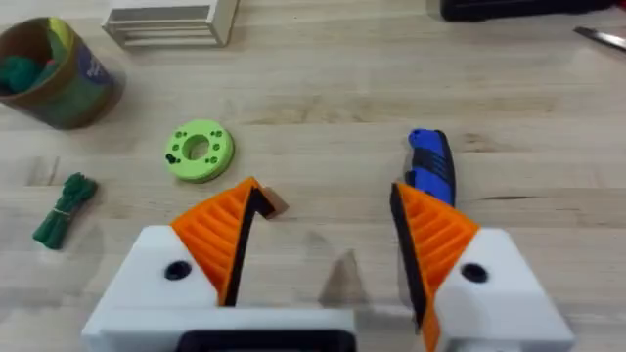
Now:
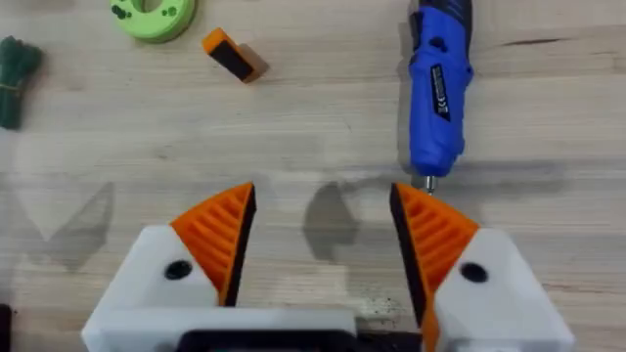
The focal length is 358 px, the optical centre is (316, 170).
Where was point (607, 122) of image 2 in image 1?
[583, 269]
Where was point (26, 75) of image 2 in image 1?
[80, 204]
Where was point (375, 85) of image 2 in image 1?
[377, 227]
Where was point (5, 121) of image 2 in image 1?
[51, 242]
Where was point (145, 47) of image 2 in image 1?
[185, 186]
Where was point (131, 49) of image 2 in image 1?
[174, 187]
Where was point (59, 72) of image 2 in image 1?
[108, 202]
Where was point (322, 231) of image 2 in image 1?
out of view
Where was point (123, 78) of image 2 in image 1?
[162, 210]
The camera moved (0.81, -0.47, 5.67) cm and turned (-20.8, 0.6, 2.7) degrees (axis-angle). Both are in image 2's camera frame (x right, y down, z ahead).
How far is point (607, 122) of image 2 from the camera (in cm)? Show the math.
In image 1: (583, 269)
Lens distortion: small
With the camera's turn undone = (583, 269) rotated by (20.8, -0.6, -2.7) degrees = (572, 124)
Parallax in x = 572 - 607 = -35 px
Pixels from centre = 572 - 316 = 256 px
Depth = (focal length * move right - pixels from centre * move ahead) / parallax = (358 * 0.81 - 256 * 5.67) / (-35) = (289.98 - 1451.52) / (-35) = -1161.54 / (-35) = 33.2 cm
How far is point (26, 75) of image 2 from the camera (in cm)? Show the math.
In image 1: (80, 204)
Lens distortion: small
With the camera's turn undone = (80, 204) rotated by (20.8, -0.6, -2.7) degrees = (67, 83)
Parallax in x = 67 - 26 = 41 px
Pixels from centre = 67 - 316 = -249 px
Depth = (focal length * move right - pixels from centre * move ahead) / parallax = (358 * 0.81 - (-249) * 5.67) / 41 = (289.98 - (-1411.83)) / 41 = 1701.81 / 41 = 41.5 cm
